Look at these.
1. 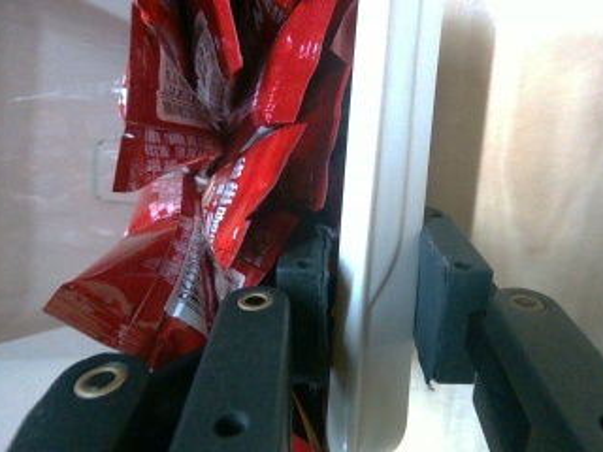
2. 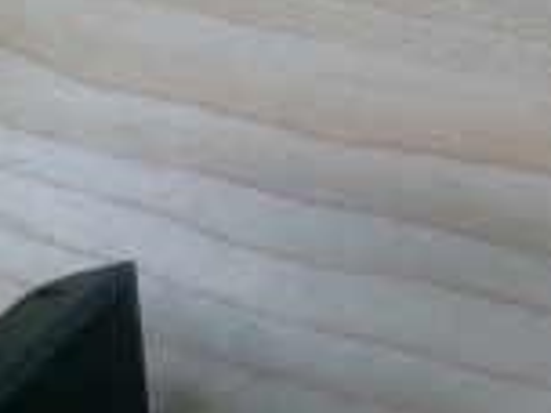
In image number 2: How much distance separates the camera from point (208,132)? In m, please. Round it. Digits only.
0.13

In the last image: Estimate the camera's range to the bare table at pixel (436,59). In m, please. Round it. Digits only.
0.13

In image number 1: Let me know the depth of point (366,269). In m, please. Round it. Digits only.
0.08

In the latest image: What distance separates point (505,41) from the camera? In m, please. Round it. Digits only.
0.13

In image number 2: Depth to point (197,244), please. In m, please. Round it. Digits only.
0.12

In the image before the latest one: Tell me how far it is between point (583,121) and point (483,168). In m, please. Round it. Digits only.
0.03

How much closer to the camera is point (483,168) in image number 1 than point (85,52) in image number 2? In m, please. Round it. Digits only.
0.02

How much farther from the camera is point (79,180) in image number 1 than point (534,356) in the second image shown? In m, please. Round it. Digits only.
0.06

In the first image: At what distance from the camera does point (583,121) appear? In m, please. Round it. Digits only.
0.09

